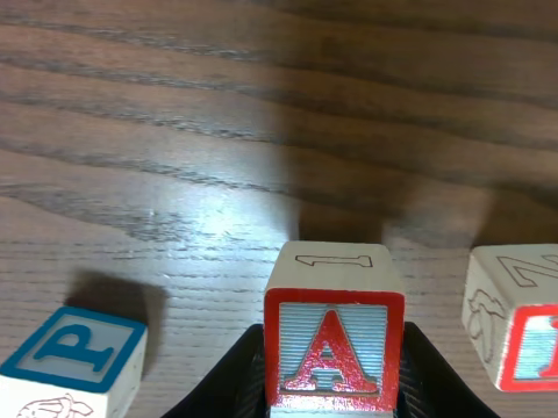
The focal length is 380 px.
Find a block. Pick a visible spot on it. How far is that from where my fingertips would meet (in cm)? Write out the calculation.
Where the fingertips would meet: pixel (324, 343), depth ≈ 9.5 cm
Block: pixel (543, 309), depth ≈ 9.2 cm
Ahead = object depth − fingertip depth = 9.2 − 9.5 = -0.3 cm
Right of the fingertips ≈ 5.4 cm
Down from the fingertips ≈ -0.9 cm
Distance = √(ahead² + right² + down²) = √((-0.3)² + 5.4² + (-0.9)²) = 5.5 cm
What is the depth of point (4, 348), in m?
0.132
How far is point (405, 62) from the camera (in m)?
0.098
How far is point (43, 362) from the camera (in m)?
0.105
